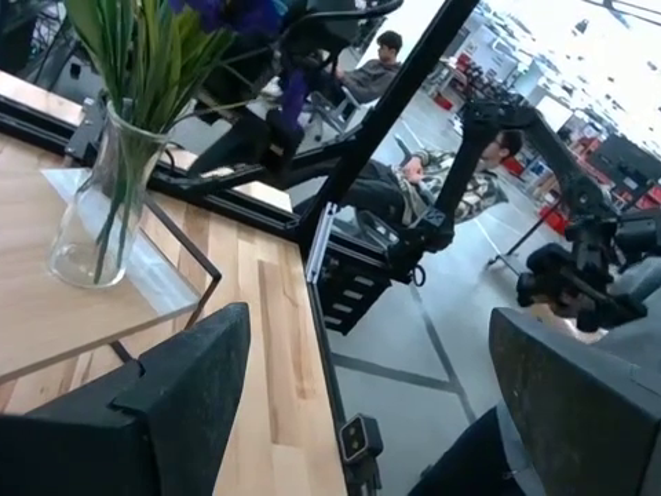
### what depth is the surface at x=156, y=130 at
About 12.7 in.

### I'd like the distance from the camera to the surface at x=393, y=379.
About 89.6 in.

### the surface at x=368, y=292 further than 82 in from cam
No.

